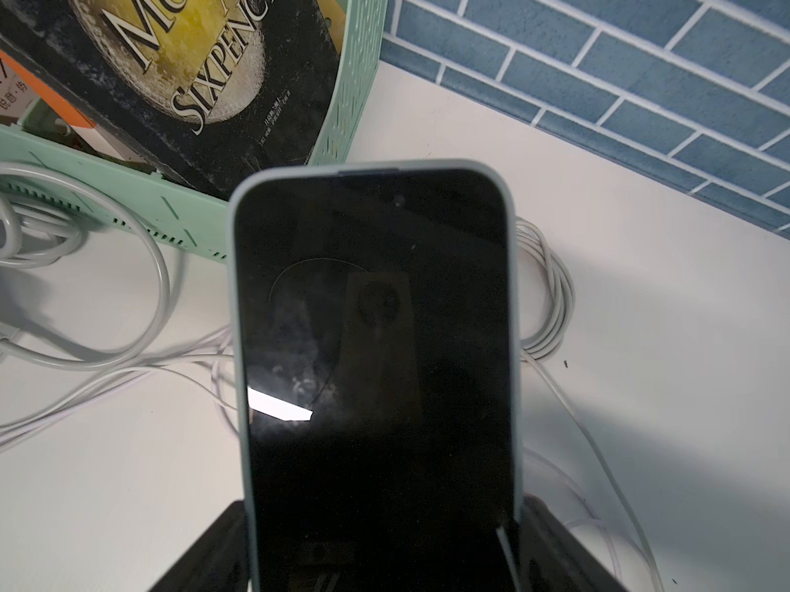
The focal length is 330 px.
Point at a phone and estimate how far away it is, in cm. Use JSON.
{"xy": [372, 252], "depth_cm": 8.0}
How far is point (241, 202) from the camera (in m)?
0.079
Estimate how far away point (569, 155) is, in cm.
37.3
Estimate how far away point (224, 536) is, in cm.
7.5
